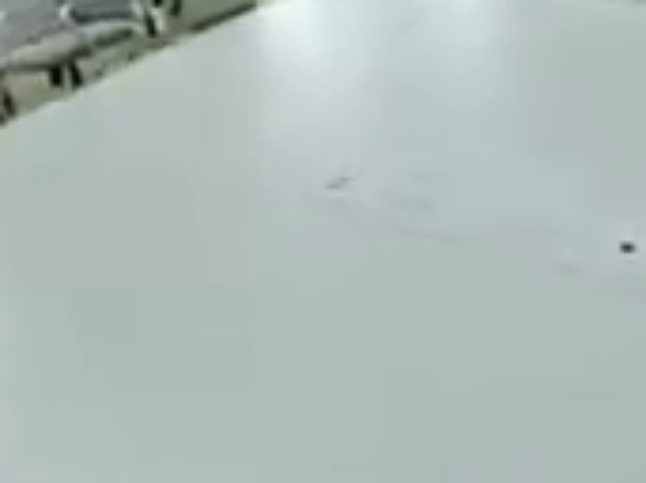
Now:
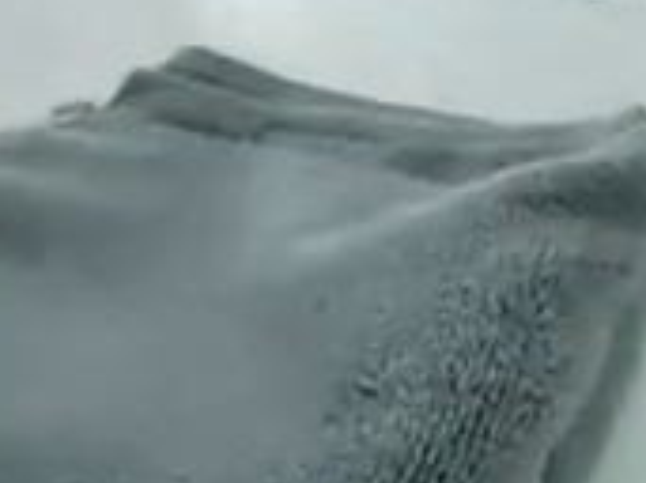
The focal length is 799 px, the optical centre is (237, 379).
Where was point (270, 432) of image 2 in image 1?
out of view
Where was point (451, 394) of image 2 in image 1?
out of view
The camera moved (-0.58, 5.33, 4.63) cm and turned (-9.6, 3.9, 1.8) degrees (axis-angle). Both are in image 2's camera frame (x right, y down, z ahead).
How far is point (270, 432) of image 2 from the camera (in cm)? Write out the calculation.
In image 1: out of view, so can't triangulate
Estimated depth ≈ 13.7 cm
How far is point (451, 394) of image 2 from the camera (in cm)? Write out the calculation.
In image 1: out of view, so can't triangulate
Estimated depth ≈ 12.9 cm
